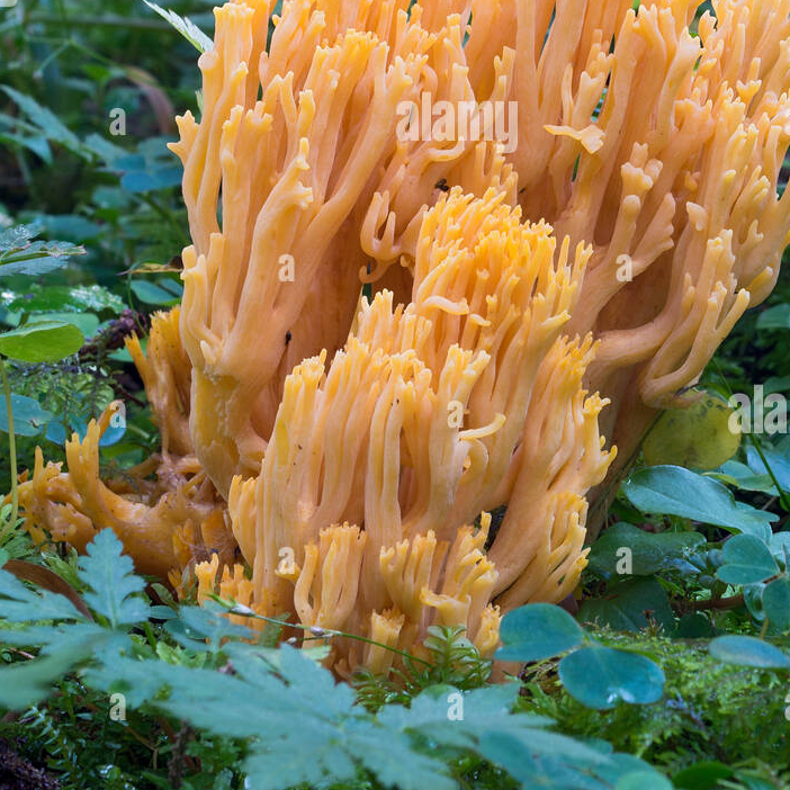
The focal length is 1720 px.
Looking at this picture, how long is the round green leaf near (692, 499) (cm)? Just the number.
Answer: 2.5
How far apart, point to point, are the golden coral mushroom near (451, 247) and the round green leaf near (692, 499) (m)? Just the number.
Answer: 0.060
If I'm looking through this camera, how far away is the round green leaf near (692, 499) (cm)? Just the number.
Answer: 28.7
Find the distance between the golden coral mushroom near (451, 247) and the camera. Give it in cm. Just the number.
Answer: 27.4
